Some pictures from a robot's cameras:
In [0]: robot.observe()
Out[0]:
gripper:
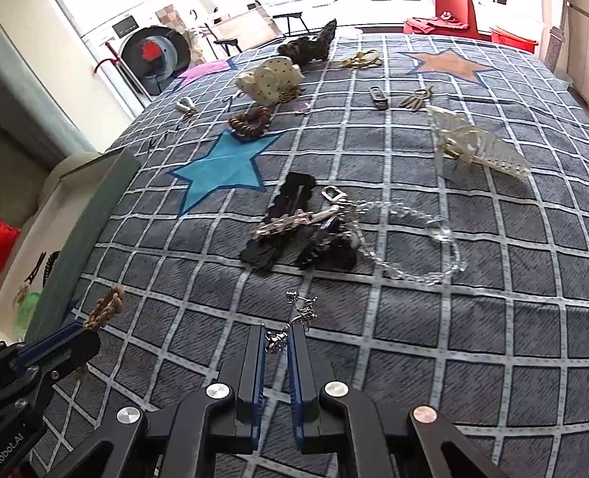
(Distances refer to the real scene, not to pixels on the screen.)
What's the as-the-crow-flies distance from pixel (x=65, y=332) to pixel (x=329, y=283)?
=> 0.168 m.
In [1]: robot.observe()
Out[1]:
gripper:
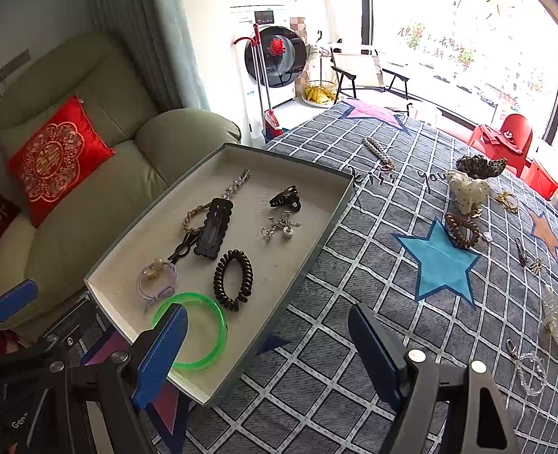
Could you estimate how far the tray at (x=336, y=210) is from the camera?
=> 0.254 m.
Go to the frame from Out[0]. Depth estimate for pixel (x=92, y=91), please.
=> 0.908 m.
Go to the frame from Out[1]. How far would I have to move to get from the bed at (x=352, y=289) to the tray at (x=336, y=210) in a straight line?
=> 0.084 m.
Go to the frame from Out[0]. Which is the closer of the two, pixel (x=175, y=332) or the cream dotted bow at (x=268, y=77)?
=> Pixel (x=175, y=332).
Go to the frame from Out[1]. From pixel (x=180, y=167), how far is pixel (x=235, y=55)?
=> 0.819 m.
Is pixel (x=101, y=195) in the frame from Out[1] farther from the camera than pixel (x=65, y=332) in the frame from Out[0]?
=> Yes.
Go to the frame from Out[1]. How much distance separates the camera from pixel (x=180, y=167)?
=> 0.532 m.
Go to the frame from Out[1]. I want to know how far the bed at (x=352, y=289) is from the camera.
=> 0.227 m.
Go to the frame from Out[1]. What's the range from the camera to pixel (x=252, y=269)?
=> 0.248 m.
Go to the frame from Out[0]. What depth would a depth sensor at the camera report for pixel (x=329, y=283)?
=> 0.175 m.
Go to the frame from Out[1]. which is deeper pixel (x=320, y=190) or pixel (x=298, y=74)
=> Pixel (x=298, y=74).
